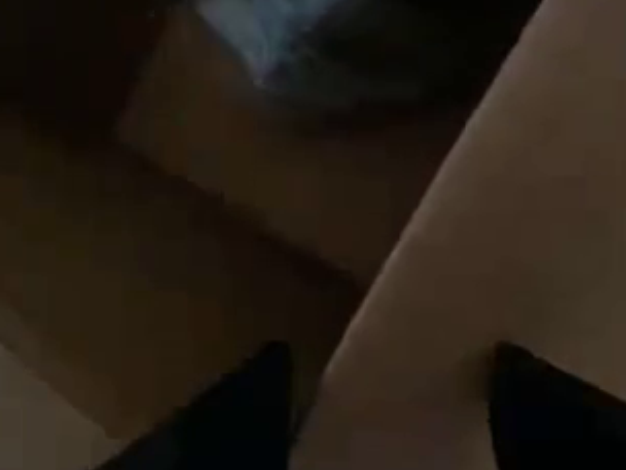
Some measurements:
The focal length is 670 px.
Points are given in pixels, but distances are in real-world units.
The distance separating point x=519, y=250 and point x=445, y=435 is roughly 3 cm.
In camera coordinates, point x=266, y=400 has a depth of 9 cm.
Between point x=408, y=262 and point x=435, y=423, the distance is 3 cm.
The photo places point x=519, y=250 at a depth of 10 cm.
Point x=445, y=435 appears at a camera distance of 11 cm.
distance from point x=482, y=339 to point x=266, y=400 is roughly 4 cm
